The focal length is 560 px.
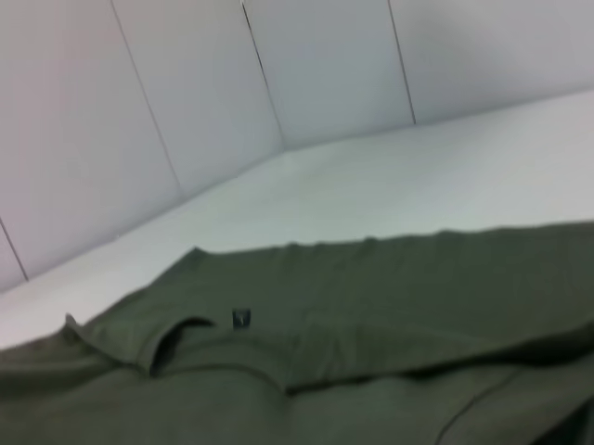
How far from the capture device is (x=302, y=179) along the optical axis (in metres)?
1.12

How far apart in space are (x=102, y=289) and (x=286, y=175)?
1.734 feet

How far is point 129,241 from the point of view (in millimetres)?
1039

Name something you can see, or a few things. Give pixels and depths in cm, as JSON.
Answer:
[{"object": "shirt", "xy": [371, 306], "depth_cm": 46.9}, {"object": "pale panelled wall", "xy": [186, 111], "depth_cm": 128.2}]

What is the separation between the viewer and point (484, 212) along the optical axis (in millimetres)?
612

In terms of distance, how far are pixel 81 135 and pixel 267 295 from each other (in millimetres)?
675

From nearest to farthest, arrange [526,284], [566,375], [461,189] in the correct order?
[566,375] → [526,284] → [461,189]

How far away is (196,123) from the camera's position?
1307 millimetres

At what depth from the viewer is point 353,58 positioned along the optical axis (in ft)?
4.33

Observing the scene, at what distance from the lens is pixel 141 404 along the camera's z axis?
431 mm

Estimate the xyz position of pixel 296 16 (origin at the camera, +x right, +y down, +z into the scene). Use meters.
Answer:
(-0.014, -0.503, 1.363)

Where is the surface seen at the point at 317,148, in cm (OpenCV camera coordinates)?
(4.0, -19.2, 142.3)

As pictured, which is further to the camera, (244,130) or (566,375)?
(244,130)

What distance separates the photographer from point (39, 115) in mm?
1004

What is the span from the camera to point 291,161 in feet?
4.46

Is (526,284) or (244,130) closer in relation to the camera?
(526,284)

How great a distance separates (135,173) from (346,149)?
47.1 cm

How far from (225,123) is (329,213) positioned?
2.165 ft
